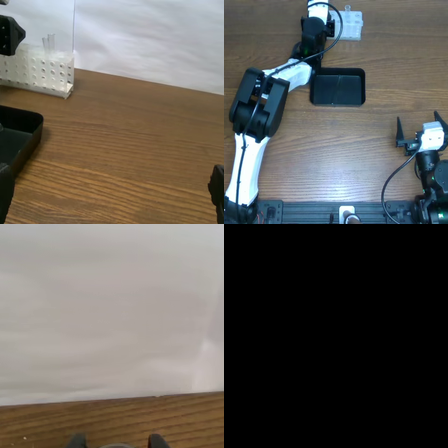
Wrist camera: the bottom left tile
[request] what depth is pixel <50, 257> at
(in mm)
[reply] around 205 mm
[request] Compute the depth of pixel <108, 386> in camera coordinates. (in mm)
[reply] around 270 mm
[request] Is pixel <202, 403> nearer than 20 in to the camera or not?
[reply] yes
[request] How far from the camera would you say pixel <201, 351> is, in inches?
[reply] around 10.1 in
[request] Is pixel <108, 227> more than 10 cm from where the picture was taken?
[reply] yes
